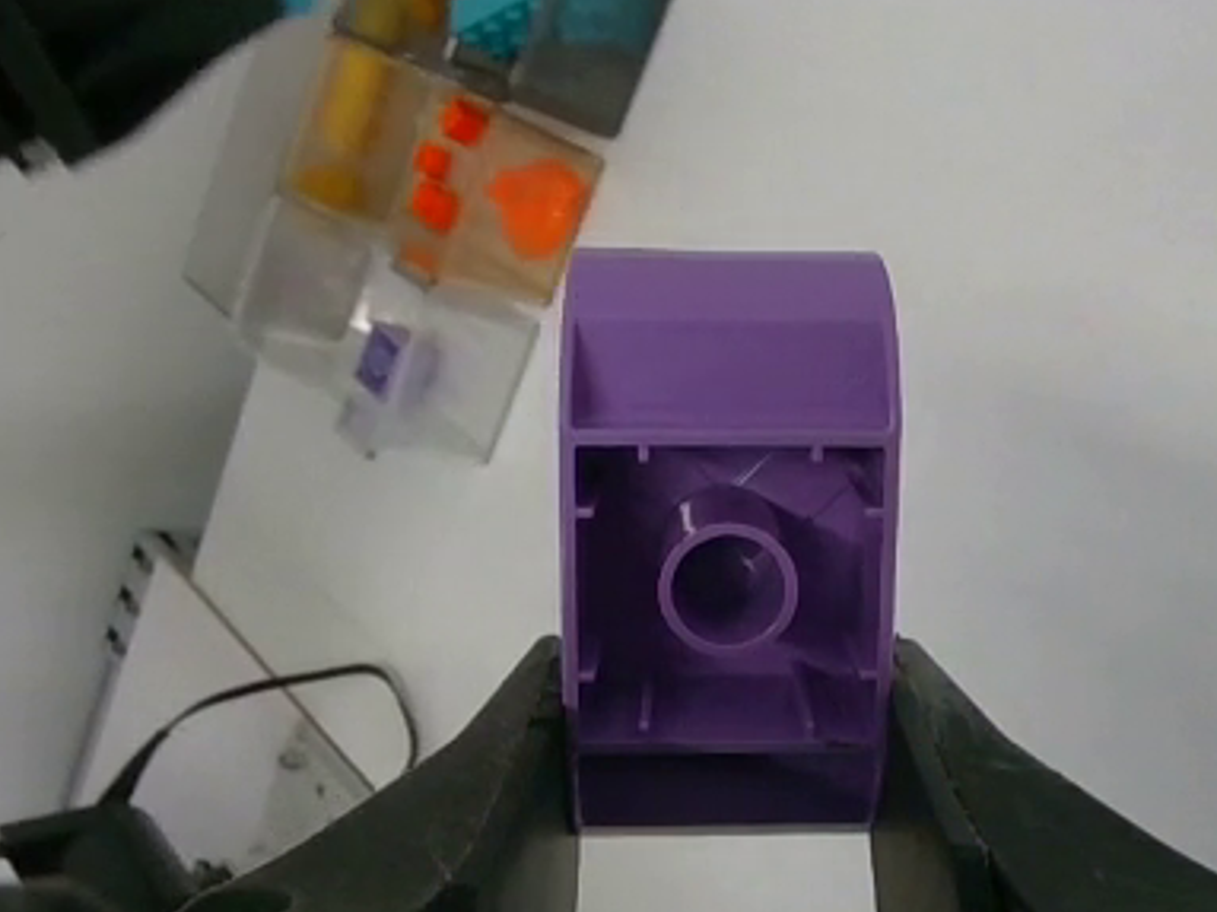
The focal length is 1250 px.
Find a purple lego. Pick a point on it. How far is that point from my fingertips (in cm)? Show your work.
Where the fingertips would meet: at (729, 669), depth ≈ 14.9 cm
Purple lego: at (726, 376), depth ≈ 11.9 cm
Ahead = object depth - fingertip depth = 11.9 - 14.9 = -3.0 cm
Right of the fingertips ≈ 0.0 cm
Down from the fingertips ≈ -3.2 cm
Total distance = √(ahead² + right² + down²) = √((-3.0)² + 0.0² + (-3.2)²) = 4.4 cm
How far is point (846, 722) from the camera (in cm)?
12.7
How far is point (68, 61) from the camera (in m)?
0.35
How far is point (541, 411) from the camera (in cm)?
56.5
